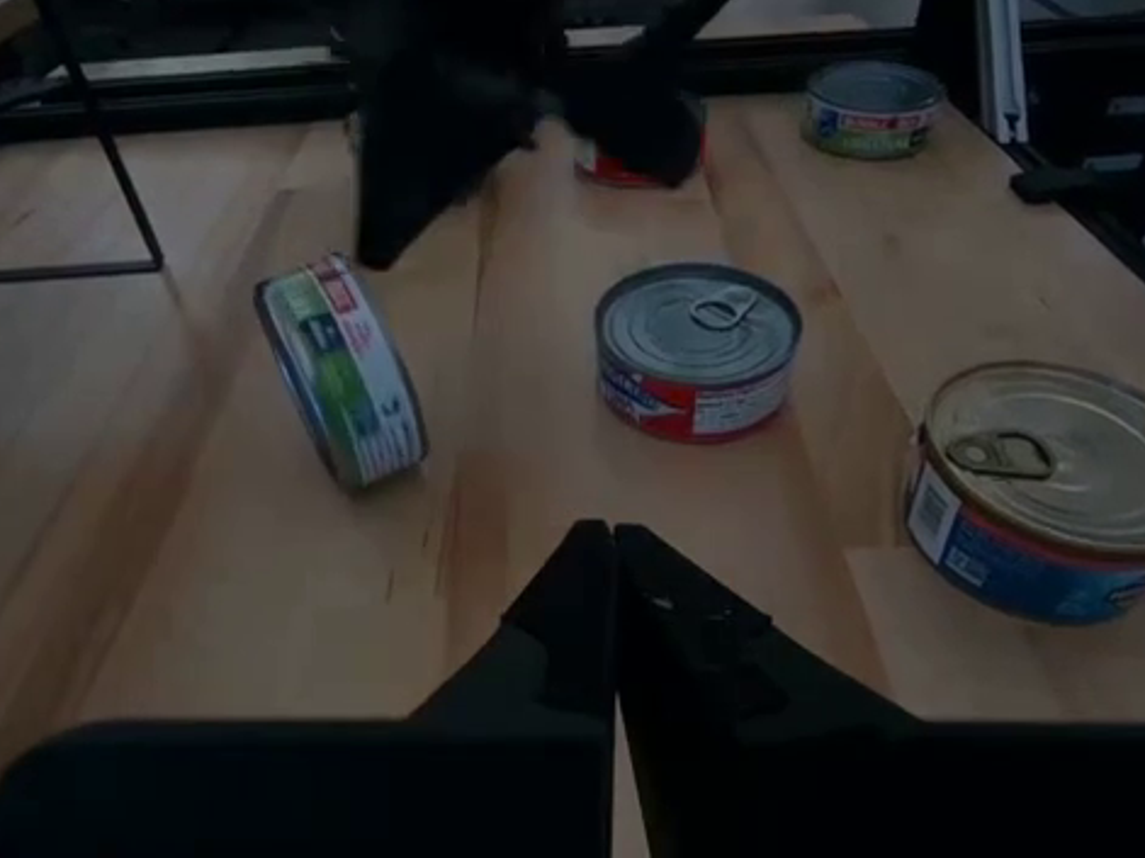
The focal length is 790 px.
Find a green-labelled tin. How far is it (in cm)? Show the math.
Position in the image: (343, 375)
Opposite edges: (297, 268), (392, 478)
Apparent span = sqrt((392 - 297)^2 + (478 - 268)^2) = 230 px
Physical span ≈ 8.1 cm
Depth = focal length * physical span / apparent span = 790 * 8.1 / 230 = 27.8 cm
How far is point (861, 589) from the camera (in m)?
0.27
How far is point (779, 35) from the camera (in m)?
0.62
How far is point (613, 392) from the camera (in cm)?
32.9
